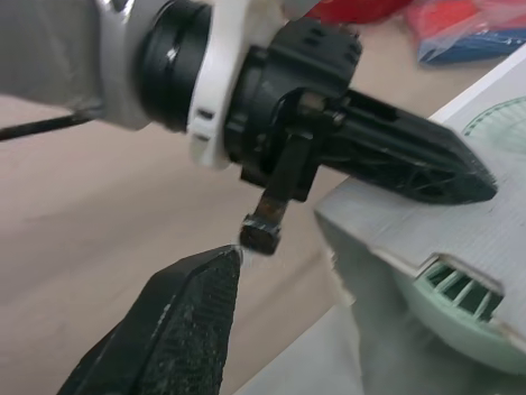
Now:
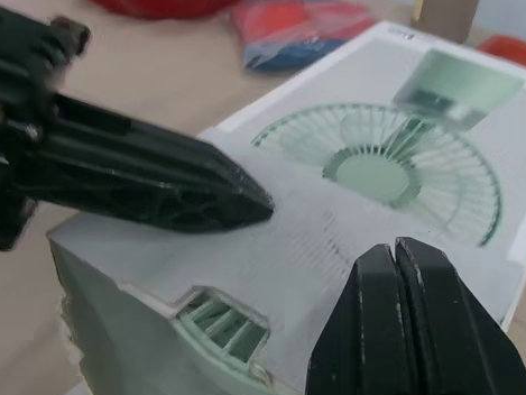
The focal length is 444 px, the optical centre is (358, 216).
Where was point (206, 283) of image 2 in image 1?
[444, 250]
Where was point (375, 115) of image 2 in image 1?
out of view
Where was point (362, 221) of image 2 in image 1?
out of view
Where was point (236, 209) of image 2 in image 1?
[467, 190]
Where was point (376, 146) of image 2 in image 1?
out of view
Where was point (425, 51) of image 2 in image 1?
out of view
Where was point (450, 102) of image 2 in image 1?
out of view
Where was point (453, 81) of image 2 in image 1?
out of view
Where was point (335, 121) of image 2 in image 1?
out of view
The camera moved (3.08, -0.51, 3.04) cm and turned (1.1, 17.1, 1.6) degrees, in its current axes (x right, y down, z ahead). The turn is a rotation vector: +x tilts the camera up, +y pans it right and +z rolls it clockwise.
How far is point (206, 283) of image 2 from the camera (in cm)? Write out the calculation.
Match in image 1: (444, 250)
Lens distortion: small
With the camera's turn undone = (444, 250) rotated by (-1.1, -17.1, -1.6) degrees = (311, 258)
Parallax in x = 311 − 206 = 105 px
Pixels from centre = 311 − 358 = -47 px
Depth = (focal length × move right − pixels from centre × move ahead) / parallax = (444 × 3.08 − (-47) × 3.04) / 105 = (1367.52 − (-142.88)) / 105 = 1510.4 / 105 = 14.4 cm
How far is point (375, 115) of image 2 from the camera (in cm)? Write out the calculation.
Match in image 1: out of view, so can't triangulate
Depth by eye ≈ 22.2 cm
